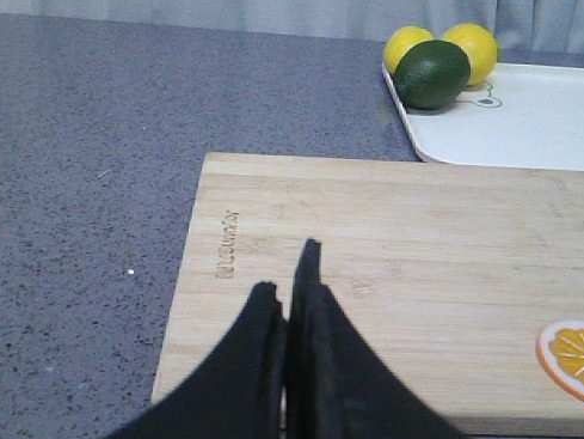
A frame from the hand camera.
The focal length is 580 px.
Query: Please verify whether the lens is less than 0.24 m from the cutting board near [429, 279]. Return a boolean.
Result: false
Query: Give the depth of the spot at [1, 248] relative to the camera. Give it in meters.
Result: 0.374
